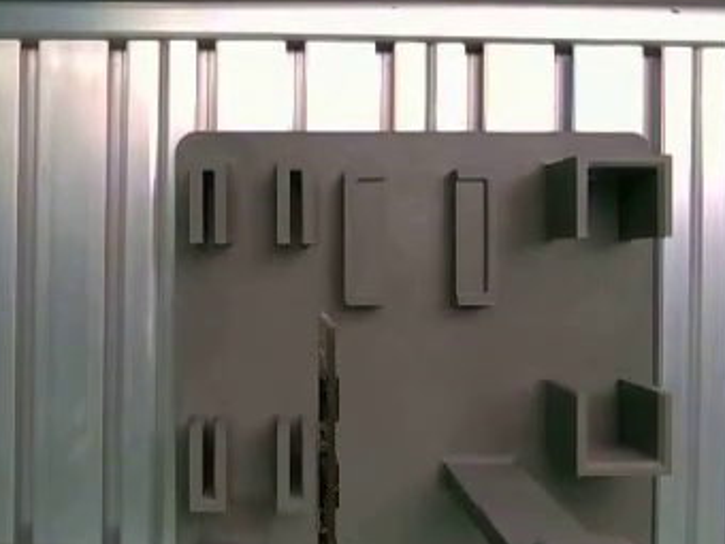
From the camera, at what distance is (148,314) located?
1.201ft

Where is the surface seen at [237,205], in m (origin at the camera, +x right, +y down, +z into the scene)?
(-0.054, -0.029, 0.363)

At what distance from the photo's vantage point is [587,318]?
0.379m

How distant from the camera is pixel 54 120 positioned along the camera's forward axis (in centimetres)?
36.1

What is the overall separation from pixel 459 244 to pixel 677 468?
0.142m

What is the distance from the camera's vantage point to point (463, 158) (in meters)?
0.372

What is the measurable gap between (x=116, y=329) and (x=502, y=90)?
0.657 ft

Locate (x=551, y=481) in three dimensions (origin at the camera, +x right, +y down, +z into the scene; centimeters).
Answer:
(8.1, 9.1, 38.0)

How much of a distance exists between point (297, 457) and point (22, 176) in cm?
17.2

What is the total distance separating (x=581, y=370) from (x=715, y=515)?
0.298 feet

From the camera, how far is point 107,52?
14.31 inches

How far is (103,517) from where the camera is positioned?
1.202ft

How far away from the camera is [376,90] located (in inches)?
14.79

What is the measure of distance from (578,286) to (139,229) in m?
0.193

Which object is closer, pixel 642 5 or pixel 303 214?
pixel 303 214

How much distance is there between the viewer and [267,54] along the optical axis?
1.214 ft

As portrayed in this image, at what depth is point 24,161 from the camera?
14.17 inches

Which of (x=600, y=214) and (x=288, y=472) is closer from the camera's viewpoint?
(x=288, y=472)

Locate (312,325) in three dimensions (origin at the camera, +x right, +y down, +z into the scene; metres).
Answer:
(-0.022, 0.023, 0.367)

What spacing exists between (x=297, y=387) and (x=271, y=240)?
6.5cm
